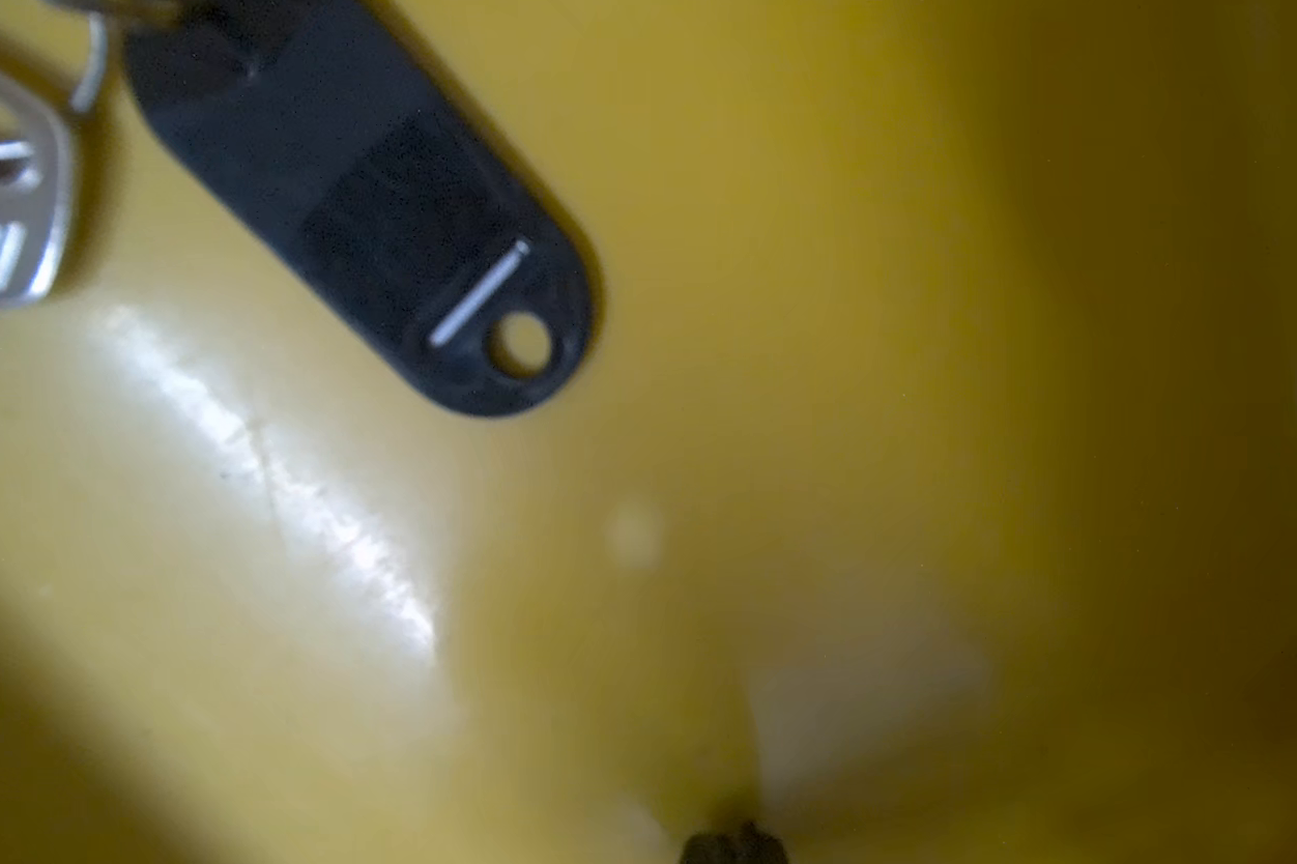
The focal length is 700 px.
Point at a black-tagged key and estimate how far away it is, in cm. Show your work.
Pixel: (290, 101)
Endpoints: (276, 251), (440, 87)
Size in the image = √((440 - 276)² + (251 - 87)²) = 232 px
Real size ≈ 2.2 cm
Depth = focal length · real size / size in the image = 700 · 2.2 / 232 = 6.6 cm
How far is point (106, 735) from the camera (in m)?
0.082
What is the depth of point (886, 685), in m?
0.095
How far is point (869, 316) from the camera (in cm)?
8.0
